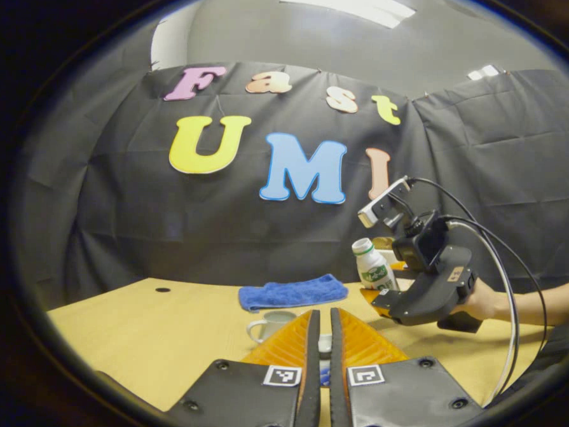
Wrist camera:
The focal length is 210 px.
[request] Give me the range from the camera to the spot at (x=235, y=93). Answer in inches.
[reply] 33.6 in
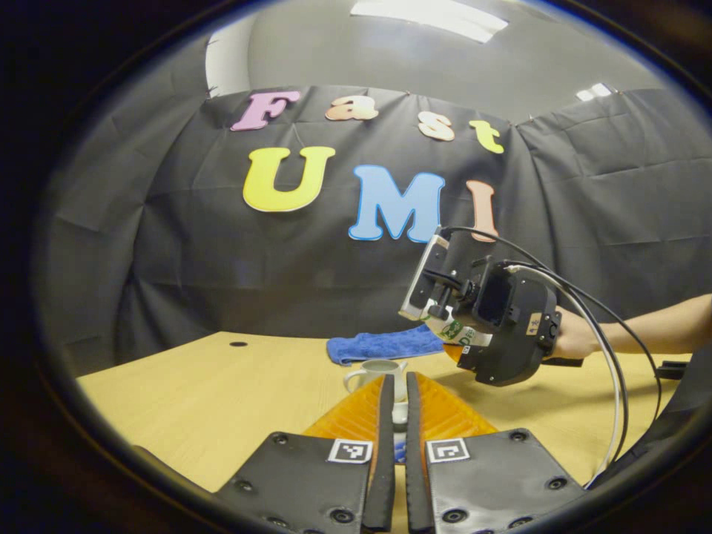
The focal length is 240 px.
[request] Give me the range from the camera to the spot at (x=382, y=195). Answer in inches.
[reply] 32.8 in
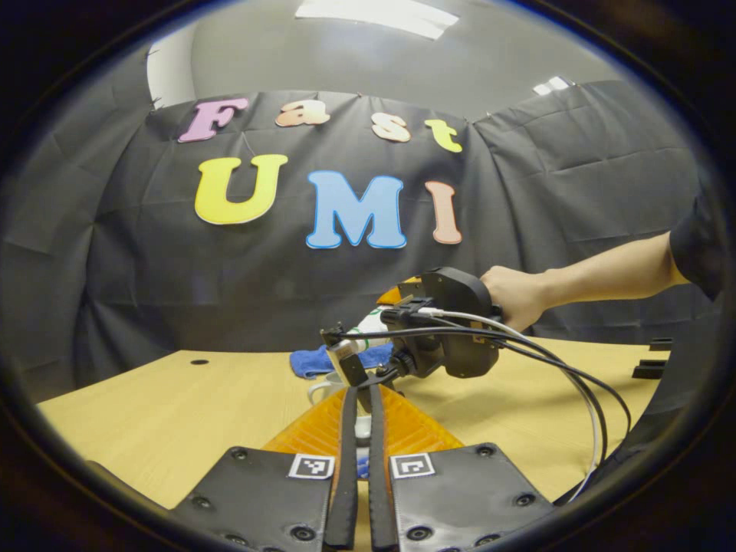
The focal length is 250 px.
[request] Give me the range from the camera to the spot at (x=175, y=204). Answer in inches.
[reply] 26.0 in
